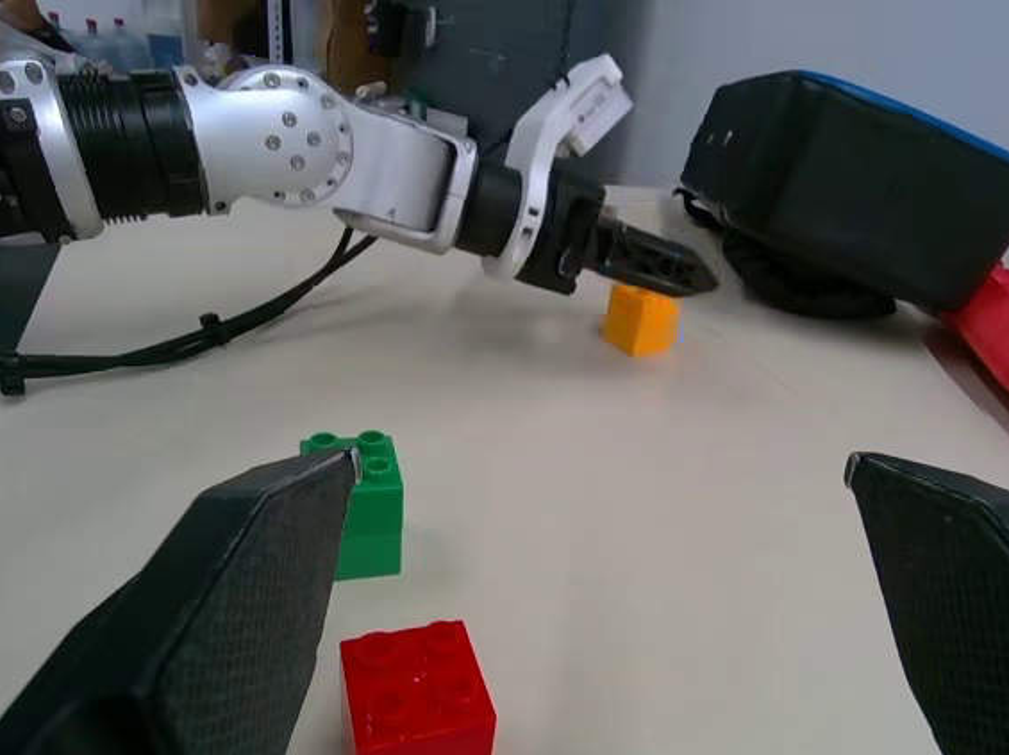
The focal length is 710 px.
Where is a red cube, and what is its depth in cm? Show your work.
Location: (418, 723)
Endpoints: (351, 737), (495, 725)
Size in the image = √((495 - 351)² + (737 - 725)²) = 144 px
Real size ≈ 3.2 cm
Distance from the camera = focal length · real size / size in the image = 710 · 3.2 / 144 = 15.8 cm
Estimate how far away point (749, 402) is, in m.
0.41
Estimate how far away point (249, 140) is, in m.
0.30
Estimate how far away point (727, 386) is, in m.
0.42
